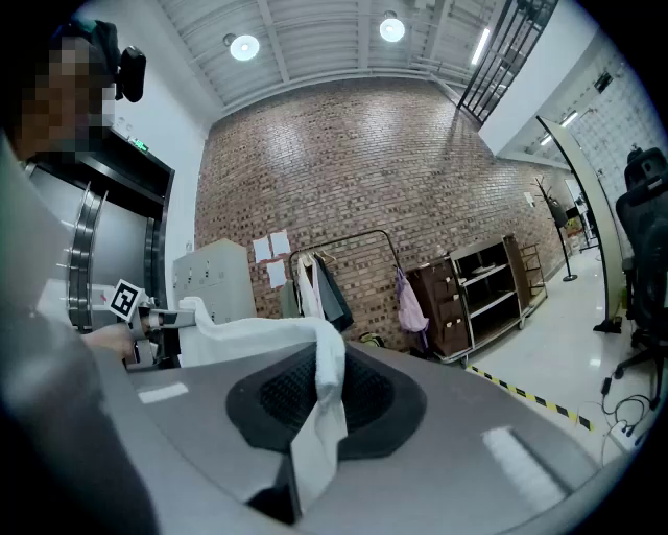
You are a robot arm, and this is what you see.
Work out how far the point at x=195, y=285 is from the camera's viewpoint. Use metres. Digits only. 1.385
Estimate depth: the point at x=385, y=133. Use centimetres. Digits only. 198.5
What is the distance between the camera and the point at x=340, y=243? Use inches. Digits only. 69.8
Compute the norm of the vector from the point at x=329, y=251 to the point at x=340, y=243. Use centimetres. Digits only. 15.5
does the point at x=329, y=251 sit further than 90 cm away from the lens Yes.
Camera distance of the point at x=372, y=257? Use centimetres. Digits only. 171.6
